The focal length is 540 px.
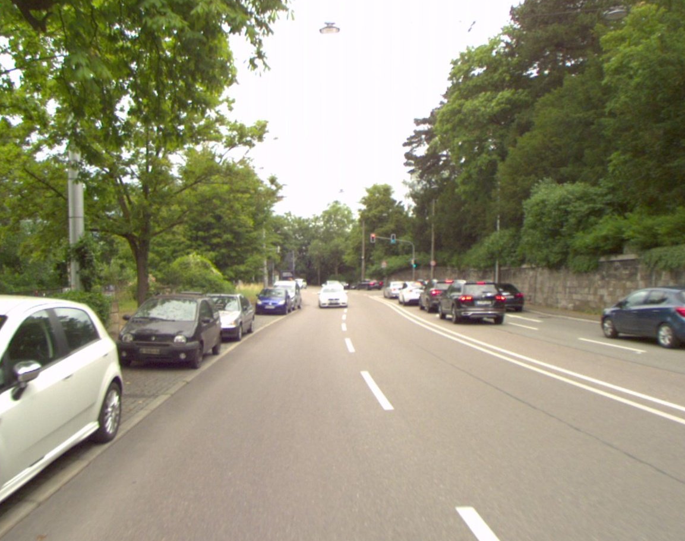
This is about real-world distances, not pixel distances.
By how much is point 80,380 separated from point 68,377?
0.17m

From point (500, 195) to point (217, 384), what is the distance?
107 ft

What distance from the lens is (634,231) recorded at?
21.1 m

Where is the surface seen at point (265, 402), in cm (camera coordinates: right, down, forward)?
(-119, 197, 784)

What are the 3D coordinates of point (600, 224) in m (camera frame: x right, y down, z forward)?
(11.35, -2.01, 25.58)

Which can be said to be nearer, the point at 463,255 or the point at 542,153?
the point at 542,153

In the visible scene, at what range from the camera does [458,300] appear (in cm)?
2068

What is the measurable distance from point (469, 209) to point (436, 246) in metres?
15.5

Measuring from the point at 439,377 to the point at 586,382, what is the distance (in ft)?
7.71

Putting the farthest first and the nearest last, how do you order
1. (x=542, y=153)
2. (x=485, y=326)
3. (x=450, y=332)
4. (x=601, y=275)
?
(x=542, y=153), (x=601, y=275), (x=485, y=326), (x=450, y=332)

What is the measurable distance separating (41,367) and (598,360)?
35.5 ft

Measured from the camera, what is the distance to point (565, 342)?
15312 mm

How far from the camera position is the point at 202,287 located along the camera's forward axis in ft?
78.1

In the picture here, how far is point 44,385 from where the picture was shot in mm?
3930

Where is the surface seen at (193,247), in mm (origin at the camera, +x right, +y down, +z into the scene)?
(-8972, -1300, 31284)

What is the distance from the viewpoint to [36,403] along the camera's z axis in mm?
3745

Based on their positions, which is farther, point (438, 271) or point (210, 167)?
point (438, 271)

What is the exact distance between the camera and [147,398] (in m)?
7.93

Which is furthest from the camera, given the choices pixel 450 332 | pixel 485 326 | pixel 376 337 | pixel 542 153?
pixel 542 153

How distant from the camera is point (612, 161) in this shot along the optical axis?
27.6 m

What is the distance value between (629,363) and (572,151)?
20.6m

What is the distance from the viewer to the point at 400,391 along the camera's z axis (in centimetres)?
849

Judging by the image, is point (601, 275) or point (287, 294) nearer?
point (601, 275)
